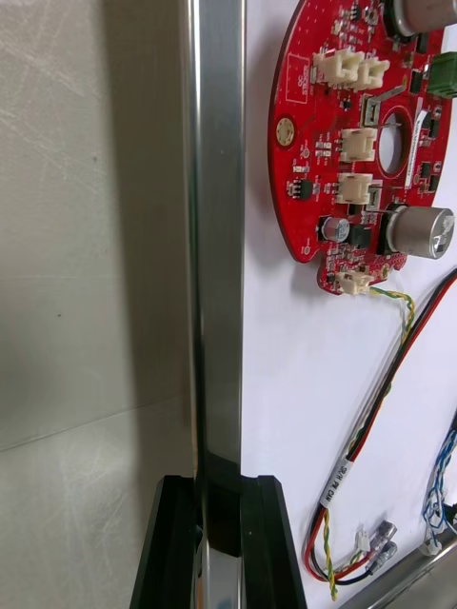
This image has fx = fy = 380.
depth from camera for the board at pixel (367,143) Somewhere near 9.6 centimetres.
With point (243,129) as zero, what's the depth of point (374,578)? Roughly 15.1 centimetres farther from the camera.
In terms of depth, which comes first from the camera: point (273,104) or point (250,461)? Point (273,104) is nearer the lens.
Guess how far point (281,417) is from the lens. Its depth is about 13.8 centimetres.
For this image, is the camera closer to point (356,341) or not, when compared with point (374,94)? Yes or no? no
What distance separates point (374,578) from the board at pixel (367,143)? About 24.4 centimetres apart.
